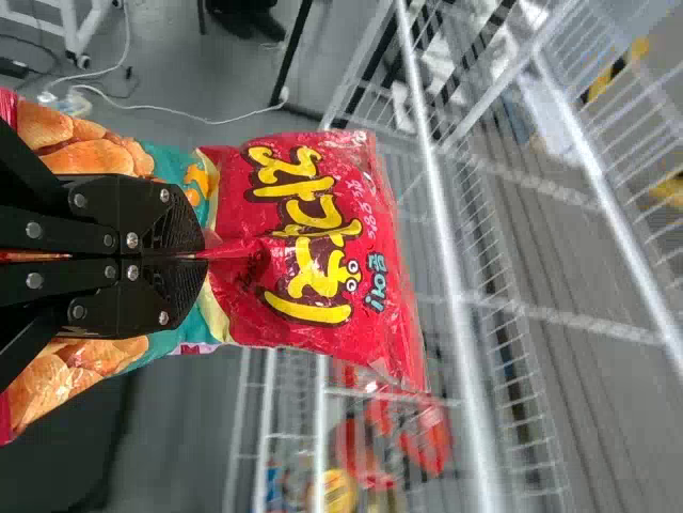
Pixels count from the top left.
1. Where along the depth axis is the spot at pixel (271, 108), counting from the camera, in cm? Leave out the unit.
172.3
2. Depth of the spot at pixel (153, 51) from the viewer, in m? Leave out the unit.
1.647
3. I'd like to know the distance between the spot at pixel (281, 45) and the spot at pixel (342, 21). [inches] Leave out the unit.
20.9
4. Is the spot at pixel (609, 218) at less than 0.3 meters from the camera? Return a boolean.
False
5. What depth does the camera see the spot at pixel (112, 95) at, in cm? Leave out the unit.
146.3
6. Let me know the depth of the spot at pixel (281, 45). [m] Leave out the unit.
1.978
